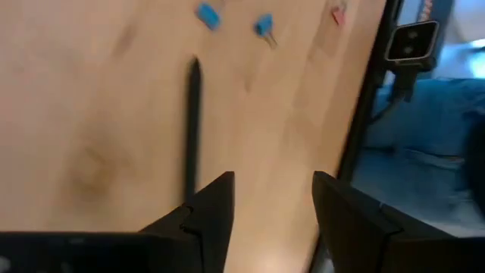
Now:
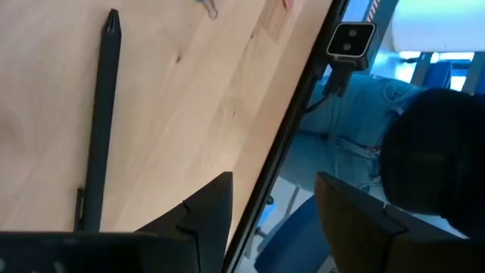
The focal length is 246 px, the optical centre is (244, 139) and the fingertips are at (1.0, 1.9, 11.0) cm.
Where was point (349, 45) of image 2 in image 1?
[411, 48]
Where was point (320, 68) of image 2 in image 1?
[380, 76]
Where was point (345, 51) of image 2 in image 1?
[407, 55]
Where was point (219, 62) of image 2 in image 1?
[281, 86]
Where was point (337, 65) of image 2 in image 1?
[400, 70]
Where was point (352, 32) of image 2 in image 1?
[412, 34]
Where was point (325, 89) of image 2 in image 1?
[389, 96]
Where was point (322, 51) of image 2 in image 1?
[381, 58]
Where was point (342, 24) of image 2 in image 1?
[399, 28]
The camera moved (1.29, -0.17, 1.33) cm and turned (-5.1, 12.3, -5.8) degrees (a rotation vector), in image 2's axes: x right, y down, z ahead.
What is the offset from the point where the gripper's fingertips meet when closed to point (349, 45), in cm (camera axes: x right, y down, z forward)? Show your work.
Same point in image 1: (411, 48)
Lens distortion: small
With the camera's turn undone = (411, 48) rotated by (5.1, -12.3, 5.8) degrees = (355, 48)
Disparity in x = 355 - 349 = 6 px, too small to triangulate
Estimated depth ≈ 27.7 cm
Right of the camera = (x - centre x) * depth / focal length = (349 - 244) * 27.7 / 246 = 11.8 cm
Down from the camera = (y - centre y) * depth / focal length = (45 - 139) * 27.7 / 246 = -10.6 cm
Offset = (right, down, depth) - fingertips = (11.8, -10.6, 27.7) - (1.0, 1.9, 11.0) = (10.8, -12.5, 16.7) cm
Between the fingers? no
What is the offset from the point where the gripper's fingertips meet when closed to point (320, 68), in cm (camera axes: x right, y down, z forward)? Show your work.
Same point in image 1: (380, 76)
Lens distortion: small
With the camera's turn undone = (380, 76) rotated by (5.1, -12.3, 5.8) degrees = (326, 70)
Disparity in x = 326 - 320 = 6 px, too small to triangulate
Estimated depth ≈ 30.1 cm
Right of the camera = (x - centre x) * depth / focal length = (320 - 244) * 30.1 / 246 = 9.3 cm
Down from the camera = (y - centre y) * depth / focal length = (68 - 139) * 30.1 / 246 = -8.7 cm
Offset = (right, down, depth) - fingertips = (9.3, -8.7, 30.1) - (1.0, 1.9, 11.0) = (8.3, -10.6, 19.1) cm
Between the fingers? no
